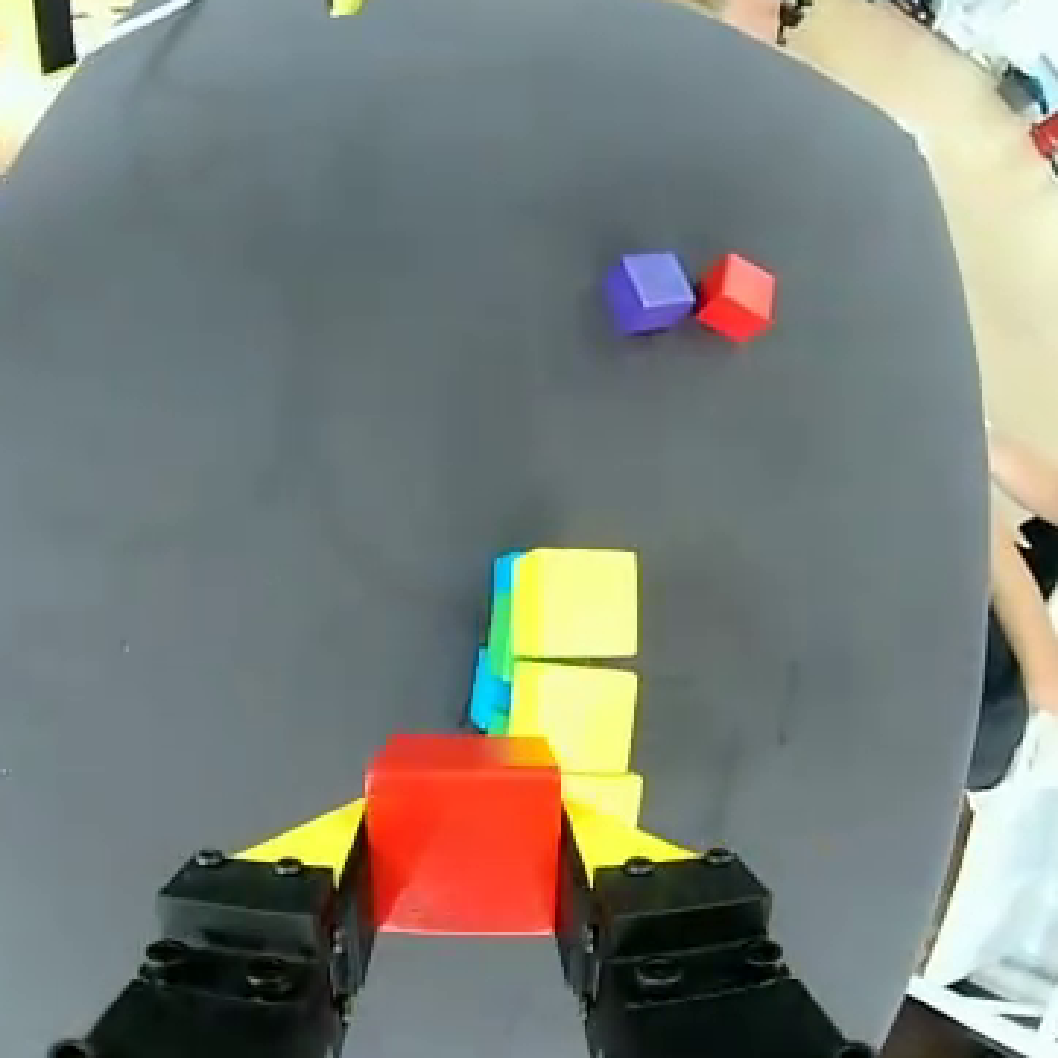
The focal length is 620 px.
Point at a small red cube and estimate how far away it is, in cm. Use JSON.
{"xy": [737, 290], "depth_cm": 26.2}
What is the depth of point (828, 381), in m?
0.299
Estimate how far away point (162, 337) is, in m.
0.241
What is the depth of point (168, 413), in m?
0.239
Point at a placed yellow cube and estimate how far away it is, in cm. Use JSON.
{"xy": [568, 705], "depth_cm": 16.9}
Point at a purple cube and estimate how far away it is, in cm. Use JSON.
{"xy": [647, 284], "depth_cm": 25.2}
